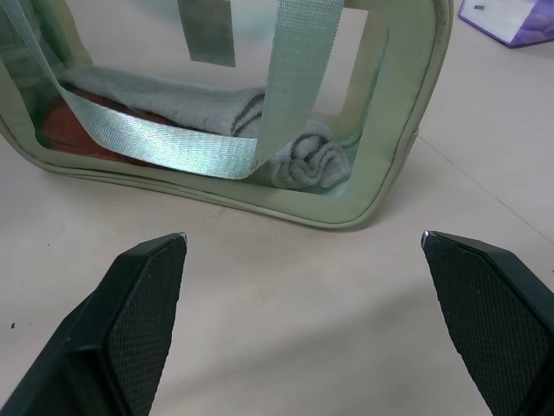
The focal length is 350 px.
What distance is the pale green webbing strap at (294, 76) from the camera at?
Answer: Roughly 5.6 inches from the viewpoint.
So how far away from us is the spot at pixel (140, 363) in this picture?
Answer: Depth: 2.6 inches.
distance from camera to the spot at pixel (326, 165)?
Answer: Somewhere near 8.1 inches.
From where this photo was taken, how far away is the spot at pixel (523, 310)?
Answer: Around 2.5 inches.
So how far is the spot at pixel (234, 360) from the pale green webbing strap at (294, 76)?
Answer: Looks like 5.2 inches.
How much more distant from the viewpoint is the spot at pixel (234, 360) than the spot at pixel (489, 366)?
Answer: That's about 3.6 inches.
